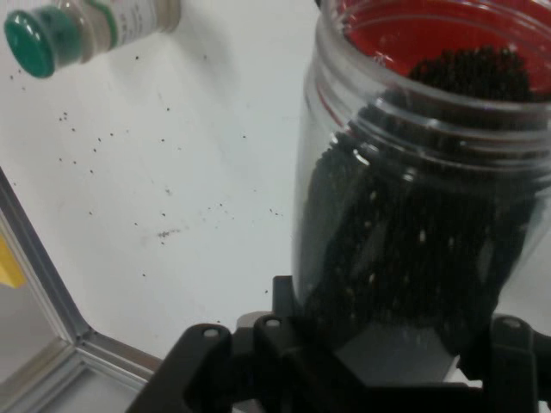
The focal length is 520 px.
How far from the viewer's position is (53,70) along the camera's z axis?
0.289 m

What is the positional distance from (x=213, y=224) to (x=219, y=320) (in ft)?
0.430

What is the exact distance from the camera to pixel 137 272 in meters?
0.585

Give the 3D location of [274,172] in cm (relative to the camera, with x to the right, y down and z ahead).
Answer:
(-0.1, -2.4, 37.4)

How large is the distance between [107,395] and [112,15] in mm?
819

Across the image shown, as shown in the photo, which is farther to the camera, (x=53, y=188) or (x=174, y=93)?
(x=53, y=188)

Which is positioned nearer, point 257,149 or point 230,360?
point 230,360

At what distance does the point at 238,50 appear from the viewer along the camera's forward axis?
33.5 centimetres

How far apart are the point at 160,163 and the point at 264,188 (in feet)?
0.365

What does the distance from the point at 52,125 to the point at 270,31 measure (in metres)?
0.304

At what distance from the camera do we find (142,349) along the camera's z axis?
69.7 centimetres

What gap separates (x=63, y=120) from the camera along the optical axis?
0.504 meters

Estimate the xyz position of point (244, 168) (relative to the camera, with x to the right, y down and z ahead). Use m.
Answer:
(-0.024, -0.029, 0.390)

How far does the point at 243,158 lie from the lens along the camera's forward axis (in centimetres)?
38.5

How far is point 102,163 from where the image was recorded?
505 millimetres

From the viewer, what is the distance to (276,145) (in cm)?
35.8
